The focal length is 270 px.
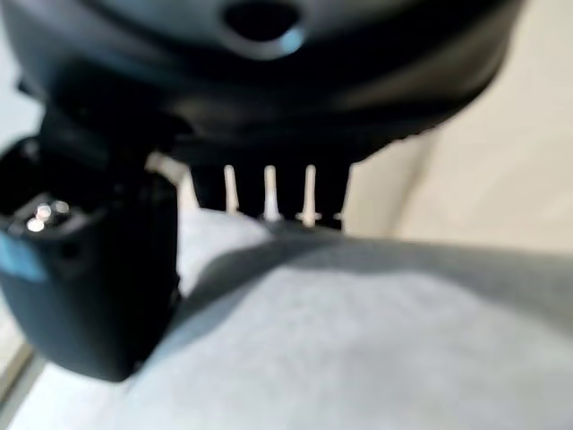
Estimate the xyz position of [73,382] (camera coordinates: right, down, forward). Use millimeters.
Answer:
(-80, 60, 100)

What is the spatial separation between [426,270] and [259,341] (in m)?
0.044

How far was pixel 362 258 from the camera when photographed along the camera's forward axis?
0.072 meters

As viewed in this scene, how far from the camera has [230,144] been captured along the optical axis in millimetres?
70

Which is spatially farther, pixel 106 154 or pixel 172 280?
pixel 172 280

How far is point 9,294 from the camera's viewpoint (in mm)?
64

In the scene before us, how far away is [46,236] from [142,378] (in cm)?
4.3

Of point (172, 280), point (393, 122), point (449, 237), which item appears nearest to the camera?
point (393, 122)

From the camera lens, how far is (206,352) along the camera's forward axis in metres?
0.064

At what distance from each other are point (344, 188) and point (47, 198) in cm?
9.1

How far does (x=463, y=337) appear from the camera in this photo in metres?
0.053

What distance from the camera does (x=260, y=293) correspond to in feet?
0.235

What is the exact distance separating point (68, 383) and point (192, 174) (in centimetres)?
9.3

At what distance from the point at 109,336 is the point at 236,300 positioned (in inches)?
1.43

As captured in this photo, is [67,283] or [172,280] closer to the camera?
[67,283]

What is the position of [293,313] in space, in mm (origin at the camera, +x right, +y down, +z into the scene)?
(2, 21, 64)

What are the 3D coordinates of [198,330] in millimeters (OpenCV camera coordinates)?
(-23, 28, 70)

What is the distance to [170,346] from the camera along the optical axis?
0.071 m

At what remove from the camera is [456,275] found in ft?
0.209

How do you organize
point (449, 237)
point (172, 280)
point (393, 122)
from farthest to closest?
point (449, 237), point (172, 280), point (393, 122)

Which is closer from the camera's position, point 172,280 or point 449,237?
point 172,280

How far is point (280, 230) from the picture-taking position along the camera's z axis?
0.094 meters
